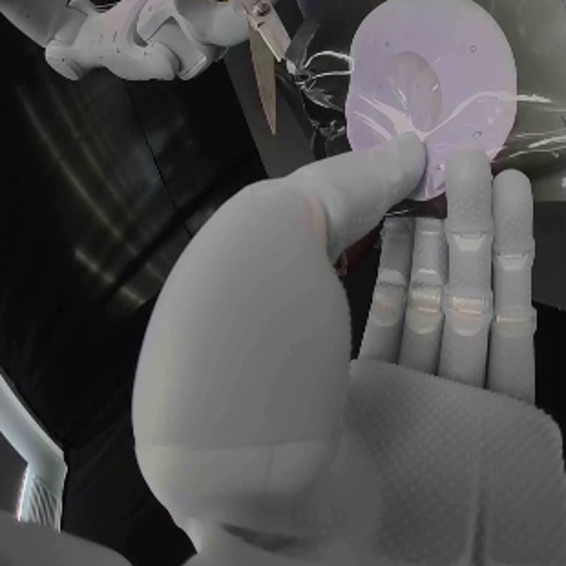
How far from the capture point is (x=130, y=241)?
3.456 feet

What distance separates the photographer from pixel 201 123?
97.1 cm

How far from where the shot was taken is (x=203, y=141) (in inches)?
39.60

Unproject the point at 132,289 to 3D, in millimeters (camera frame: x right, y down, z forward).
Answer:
(-758, 43, 1149)

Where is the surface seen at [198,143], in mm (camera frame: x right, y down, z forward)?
(-394, -470, 999)

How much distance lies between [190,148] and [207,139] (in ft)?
0.259

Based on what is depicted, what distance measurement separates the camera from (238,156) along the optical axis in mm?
1092

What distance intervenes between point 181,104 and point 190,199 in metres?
0.337

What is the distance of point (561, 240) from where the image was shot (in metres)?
0.131

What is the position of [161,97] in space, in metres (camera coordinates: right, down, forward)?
(-0.543, -0.581, 0.868)

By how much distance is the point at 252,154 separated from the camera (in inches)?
43.89

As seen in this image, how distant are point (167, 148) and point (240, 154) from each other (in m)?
0.334

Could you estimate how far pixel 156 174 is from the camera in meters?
0.981

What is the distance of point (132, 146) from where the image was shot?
896 millimetres

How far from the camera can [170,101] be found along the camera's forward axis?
0.887m
